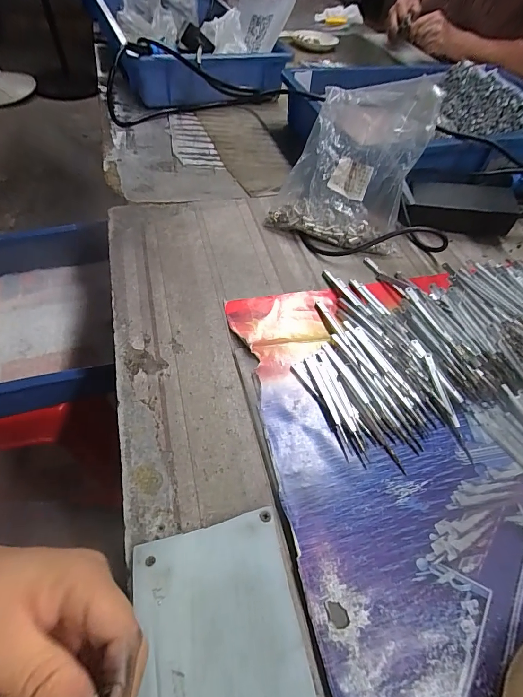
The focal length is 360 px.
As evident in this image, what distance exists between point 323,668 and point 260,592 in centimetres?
5.1

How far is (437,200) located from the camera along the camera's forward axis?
46.0cm

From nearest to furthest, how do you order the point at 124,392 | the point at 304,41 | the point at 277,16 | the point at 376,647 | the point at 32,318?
the point at 376,647 → the point at 124,392 → the point at 32,318 → the point at 277,16 → the point at 304,41

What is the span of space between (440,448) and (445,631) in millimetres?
124

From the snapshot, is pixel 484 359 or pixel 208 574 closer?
pixel 208 574

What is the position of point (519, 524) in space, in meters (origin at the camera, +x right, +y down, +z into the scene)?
(0.191, 0.130, 0.269)

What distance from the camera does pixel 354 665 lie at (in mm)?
211

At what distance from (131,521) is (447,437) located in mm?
256

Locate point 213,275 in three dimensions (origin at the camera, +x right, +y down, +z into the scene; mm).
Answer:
(-52, -80, 398)

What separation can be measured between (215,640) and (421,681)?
0.121 meters

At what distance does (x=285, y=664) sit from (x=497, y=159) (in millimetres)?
633

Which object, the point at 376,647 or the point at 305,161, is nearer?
the point at 376,647

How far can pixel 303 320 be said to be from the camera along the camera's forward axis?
0.370 meters

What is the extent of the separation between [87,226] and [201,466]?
1.481 feet

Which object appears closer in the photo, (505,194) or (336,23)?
(505,194)

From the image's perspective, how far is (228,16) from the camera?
2.203ft

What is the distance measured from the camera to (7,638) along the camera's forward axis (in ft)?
0.530

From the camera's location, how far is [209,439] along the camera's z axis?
11.34 inches

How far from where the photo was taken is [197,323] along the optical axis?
0.356m

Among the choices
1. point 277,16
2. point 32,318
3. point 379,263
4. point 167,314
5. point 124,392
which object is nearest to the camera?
point 124,392

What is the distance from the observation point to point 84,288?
0.575 metres

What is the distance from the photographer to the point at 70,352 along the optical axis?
511mm

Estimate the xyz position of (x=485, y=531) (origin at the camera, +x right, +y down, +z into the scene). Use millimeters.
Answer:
(163, 133, 264)
